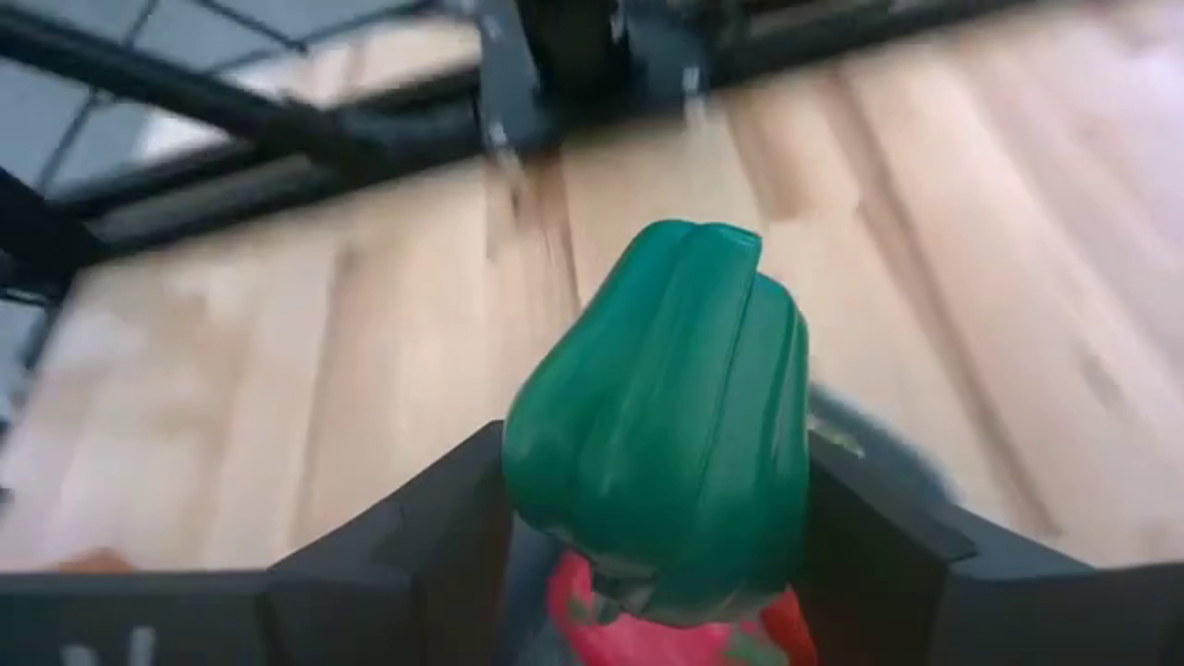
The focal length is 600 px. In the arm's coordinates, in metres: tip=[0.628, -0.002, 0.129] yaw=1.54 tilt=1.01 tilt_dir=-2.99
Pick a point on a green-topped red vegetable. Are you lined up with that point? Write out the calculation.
Green-topped red vegetable: pixel (661, 430)
Going straight down, the gripper lands at: (645, 440)
Offset right in the picture ≈ 0.008 m
Offset up in the picture ≈ -0.015 m
Picture right, in the arm's axes = (cos(yaw), sin(yaw)) = (cos(1.54), sin(1.54)) = (0.031, 1.000)
Picture up, in the arm's axes = (-sin(yaw), cos(yaw)) = (-1.000, 0.031)
Move = offset right × picture right + offset up × picture up = 0.008 × (0.031, 1.000) + (-0.015) × (-1.000, 0.031) = (0.015, 0.008) m
Target = tip + move = (0.628, -0.002) + (0.015, 0.008) = (0.643, 0.006) m
Length of the move = √(0.015² + 0.008²) = 0.017 m
Lined up (within 0.02 m)? 0.017 < 0.02, so yes
